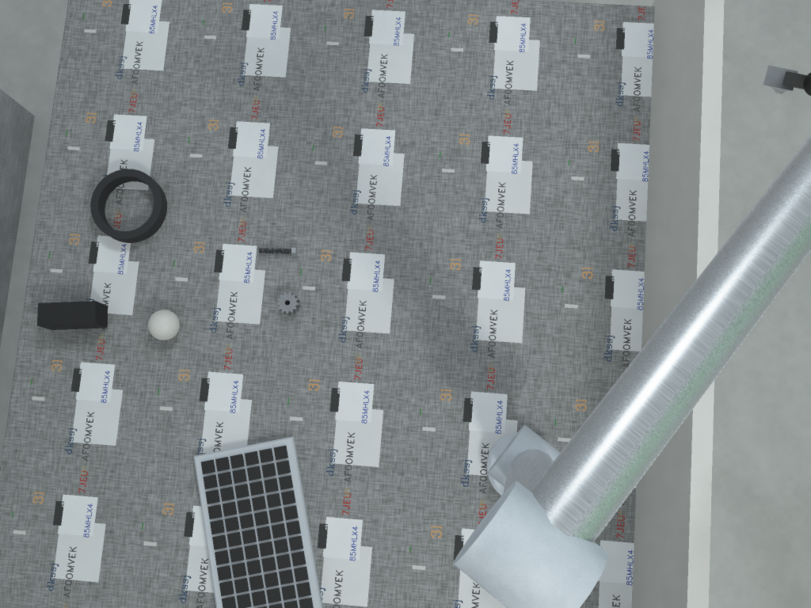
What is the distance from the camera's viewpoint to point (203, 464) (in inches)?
45.44

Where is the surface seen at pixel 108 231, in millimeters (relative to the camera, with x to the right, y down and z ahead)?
(-394, -96, 1203)

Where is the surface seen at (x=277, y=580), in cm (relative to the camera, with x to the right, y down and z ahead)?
(-15.9, 34.4, 112.6)

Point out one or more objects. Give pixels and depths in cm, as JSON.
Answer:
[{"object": "block", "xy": [72, 315], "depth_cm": 116.8}, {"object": "ball", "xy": [163, 324], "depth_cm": 116.3}]

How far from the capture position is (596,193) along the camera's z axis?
1201mm

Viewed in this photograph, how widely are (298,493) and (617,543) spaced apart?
403 mm

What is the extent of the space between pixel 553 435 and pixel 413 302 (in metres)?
0.250

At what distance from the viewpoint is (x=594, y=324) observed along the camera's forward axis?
1173 mm

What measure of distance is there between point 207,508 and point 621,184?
0.681 meters

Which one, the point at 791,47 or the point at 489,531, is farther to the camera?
the point at 791,47

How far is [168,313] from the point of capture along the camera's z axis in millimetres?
1173

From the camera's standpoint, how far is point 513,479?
0.764 meters

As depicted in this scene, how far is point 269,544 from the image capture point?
1.134 m

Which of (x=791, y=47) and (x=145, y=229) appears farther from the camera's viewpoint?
(x=791, y=47)

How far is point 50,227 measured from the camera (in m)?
1.233

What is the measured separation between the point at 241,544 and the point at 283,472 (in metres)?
0.103

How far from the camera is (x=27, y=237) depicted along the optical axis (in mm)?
1885

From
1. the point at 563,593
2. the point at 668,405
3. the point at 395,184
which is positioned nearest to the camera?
the point at 563,593
